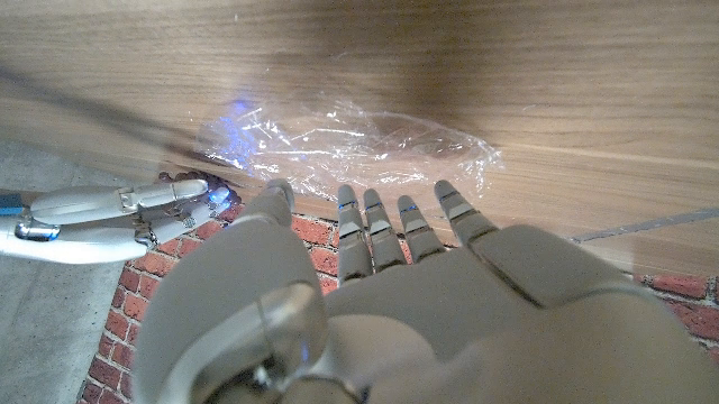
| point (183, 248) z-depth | 80.5 centimetres |
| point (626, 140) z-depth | 13.6 centimetres |
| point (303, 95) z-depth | 16.2 centimetres |
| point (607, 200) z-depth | 20.9 centimetres |
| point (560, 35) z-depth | 9.1 centimetres |
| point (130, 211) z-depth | 25.0 centimetres |
